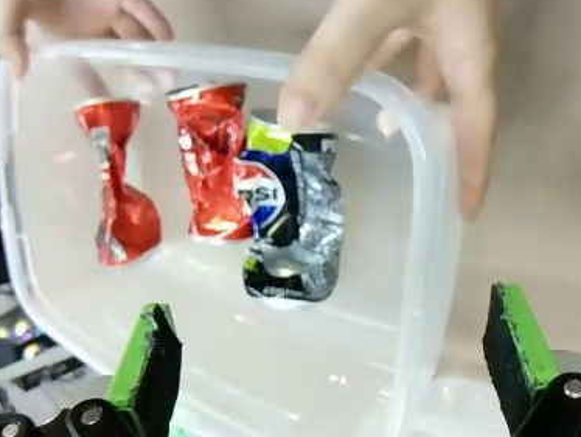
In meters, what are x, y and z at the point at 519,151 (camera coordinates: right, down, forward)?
(0.158, -0.045, 0.365)

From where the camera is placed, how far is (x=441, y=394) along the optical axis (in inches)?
17.75

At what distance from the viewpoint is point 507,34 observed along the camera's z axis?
1.148ft

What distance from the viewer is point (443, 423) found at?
45.6 centimetres

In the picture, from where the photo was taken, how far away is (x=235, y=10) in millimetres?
485

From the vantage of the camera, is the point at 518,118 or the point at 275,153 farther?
the point at 518,118

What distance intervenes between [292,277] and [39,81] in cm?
23.7

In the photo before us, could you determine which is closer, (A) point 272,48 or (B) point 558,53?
(B) point 558,53

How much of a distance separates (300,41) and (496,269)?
242 mm

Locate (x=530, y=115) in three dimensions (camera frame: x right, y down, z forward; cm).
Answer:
(16.3, -6.8, 35.5)

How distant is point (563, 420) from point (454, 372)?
1.216 ft

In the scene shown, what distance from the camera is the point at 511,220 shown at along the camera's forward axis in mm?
381

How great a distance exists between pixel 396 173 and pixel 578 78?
0.499 feet

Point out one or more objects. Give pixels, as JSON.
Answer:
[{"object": "blue-green can", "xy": [299, 218]}]

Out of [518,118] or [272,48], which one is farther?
[272,48]

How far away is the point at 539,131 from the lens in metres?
0.353

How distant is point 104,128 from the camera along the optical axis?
0.372 metres

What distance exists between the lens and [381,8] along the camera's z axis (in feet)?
0.693
